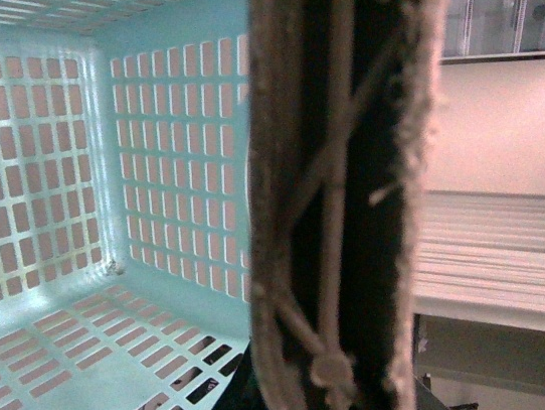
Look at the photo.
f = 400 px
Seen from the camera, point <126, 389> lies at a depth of 0.25 meters.
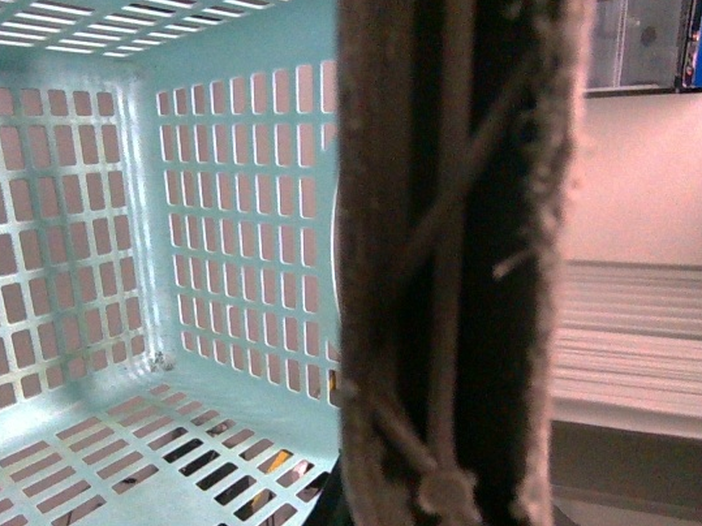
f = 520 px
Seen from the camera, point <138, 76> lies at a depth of 0.31 meters.
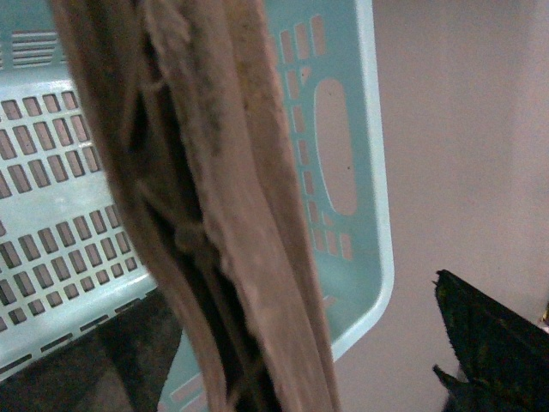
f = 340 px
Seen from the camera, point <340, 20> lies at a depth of 0.21 meters.
